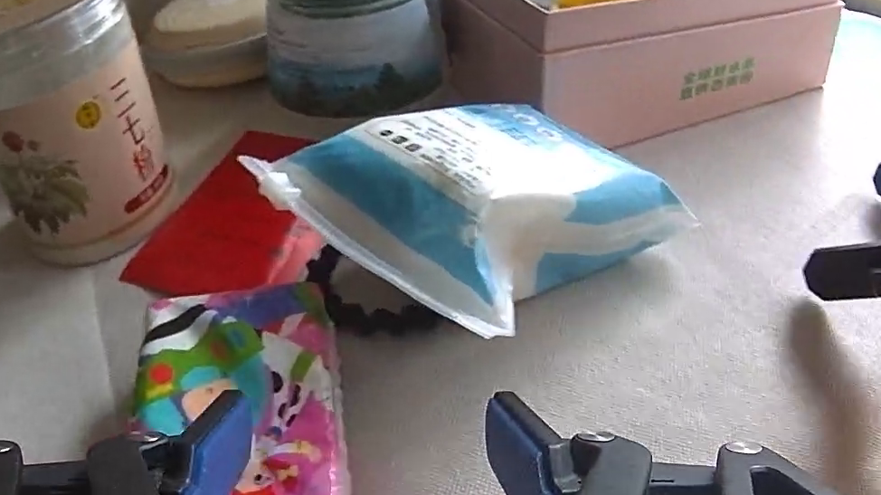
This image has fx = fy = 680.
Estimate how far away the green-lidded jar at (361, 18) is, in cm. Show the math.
Physical size ≈ 7.3 cm
Opposite edges: (267, 29), (439, 9)
Size in pixels = sqrt((439 - 267)^2 + (29 - 9)^2) = 173 px
Distance from the camera = focal length * physical size / size in pixels = 680 * 7.3 / 173 = 28.7 cm
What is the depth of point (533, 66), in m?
0.246
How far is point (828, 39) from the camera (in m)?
0.285
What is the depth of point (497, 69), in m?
0.274
